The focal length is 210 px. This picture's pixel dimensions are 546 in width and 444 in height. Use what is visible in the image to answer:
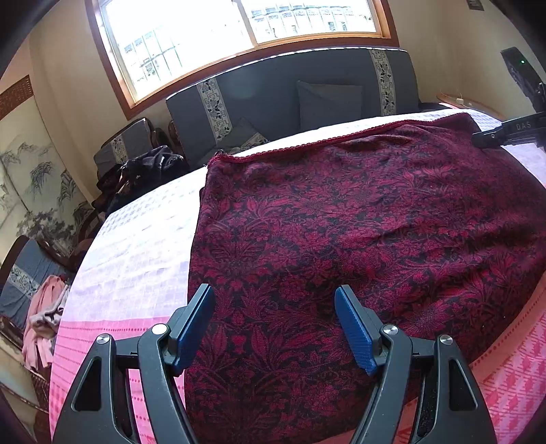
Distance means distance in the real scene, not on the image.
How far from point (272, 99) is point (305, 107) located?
0.614 ft

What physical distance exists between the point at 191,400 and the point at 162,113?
1517mm

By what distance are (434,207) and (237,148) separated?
1.082 meters

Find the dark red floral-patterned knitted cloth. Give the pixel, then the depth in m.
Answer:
(358, 239), 0.131 m

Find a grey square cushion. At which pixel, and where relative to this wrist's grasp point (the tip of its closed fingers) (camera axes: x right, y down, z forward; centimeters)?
(329, 102), offset (28.8, -68.8, 76.9)

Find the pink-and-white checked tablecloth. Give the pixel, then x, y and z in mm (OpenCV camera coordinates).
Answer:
(136, 239), at (-243, 16, 315)

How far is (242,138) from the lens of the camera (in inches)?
42.20

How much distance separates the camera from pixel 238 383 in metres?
0.094

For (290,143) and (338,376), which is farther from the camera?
(290,143)

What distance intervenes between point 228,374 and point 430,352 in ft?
0.341

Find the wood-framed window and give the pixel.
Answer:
(238, 30)

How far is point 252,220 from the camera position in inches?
6.53

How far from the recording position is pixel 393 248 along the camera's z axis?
0.394 feet

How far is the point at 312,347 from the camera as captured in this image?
0.333 ft

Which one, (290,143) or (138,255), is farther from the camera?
(290,143)

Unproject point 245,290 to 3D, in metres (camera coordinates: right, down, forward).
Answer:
(-0.018, 0.039, 0.131)

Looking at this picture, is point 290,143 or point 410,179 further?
point 290,143

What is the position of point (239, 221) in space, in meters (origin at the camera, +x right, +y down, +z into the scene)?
(-0.027, -0.007, 0.167)

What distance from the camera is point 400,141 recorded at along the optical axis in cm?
18.6

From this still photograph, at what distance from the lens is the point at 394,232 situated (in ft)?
0.417

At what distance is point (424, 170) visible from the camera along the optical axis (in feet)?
0.512

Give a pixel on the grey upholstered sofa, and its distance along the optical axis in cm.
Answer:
(290, 92), 95.4 cm
